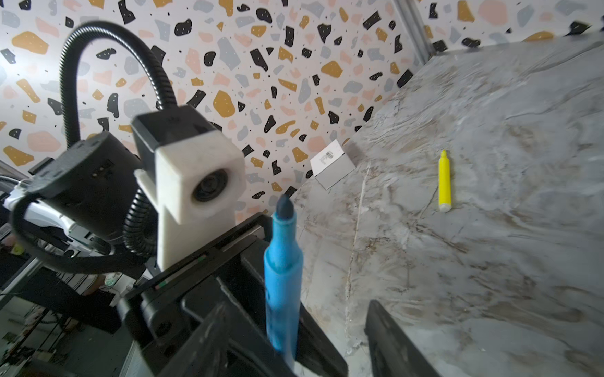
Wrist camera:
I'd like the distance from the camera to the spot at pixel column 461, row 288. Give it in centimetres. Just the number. 27.6
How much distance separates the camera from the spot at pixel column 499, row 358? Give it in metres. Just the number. 0.223
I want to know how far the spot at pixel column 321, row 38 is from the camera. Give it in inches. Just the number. 24.5
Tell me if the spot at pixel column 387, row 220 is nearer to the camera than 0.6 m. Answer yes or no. Yes
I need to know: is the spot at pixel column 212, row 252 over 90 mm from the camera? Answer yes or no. Yes
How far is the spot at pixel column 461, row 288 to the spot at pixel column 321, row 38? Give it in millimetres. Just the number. 618
